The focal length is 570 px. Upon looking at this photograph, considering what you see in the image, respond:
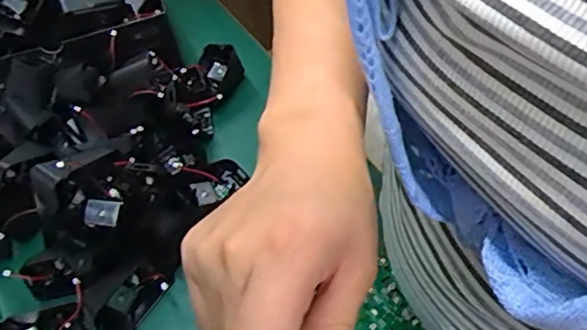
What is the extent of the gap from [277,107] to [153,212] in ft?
0.95

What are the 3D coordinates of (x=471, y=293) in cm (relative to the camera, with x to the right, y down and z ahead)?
(9.7, 7.0, 29.8)

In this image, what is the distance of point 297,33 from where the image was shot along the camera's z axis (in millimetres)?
294

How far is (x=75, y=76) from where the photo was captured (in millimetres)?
560

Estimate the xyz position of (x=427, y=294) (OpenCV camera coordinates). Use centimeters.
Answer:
(8.0, 7.6, 32.9)

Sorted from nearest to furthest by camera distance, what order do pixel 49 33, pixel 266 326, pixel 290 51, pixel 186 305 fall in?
pixel 266 326
pixel 290 51
pixel 186 305
pixel 49 33

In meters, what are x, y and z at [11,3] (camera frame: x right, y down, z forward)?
(-0.279, -0.163, 0.602)

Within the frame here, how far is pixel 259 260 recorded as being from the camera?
0.639 ft

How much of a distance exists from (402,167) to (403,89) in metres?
0.04

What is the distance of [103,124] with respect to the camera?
0.55m

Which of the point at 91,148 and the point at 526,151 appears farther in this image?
the point at 91,148

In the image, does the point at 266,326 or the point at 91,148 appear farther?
the point at 91,148

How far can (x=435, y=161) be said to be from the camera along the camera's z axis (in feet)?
0.91

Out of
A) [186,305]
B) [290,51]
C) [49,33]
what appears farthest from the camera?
[49,33]

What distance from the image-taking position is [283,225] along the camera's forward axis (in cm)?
20.0

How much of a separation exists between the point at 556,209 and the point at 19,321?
43.6 centimetres

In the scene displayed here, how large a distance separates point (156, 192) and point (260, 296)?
0.37 m

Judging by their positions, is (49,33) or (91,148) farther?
(49,33)

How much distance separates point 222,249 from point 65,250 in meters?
0.32

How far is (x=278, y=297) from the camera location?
0.19m

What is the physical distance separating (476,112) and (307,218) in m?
0.07

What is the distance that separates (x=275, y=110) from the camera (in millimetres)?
266

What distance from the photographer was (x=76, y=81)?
559 mm
